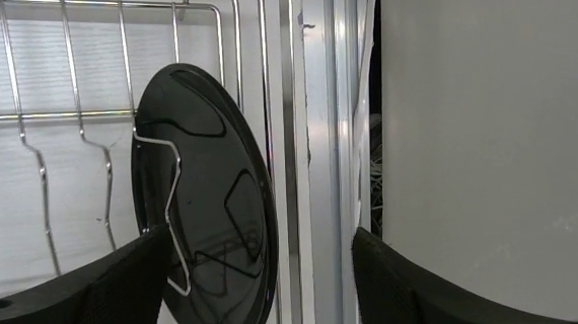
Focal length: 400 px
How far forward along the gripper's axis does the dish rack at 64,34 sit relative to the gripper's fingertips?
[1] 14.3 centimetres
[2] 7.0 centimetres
[1]
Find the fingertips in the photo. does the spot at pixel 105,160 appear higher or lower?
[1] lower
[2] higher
[2]
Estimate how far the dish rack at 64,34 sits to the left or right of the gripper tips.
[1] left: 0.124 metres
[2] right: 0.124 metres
[1]
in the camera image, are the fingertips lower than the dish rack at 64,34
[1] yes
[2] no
[1]
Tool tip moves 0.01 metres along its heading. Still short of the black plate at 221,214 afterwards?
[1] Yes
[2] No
[1]
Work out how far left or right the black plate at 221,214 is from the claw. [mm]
left: 18 millimetres
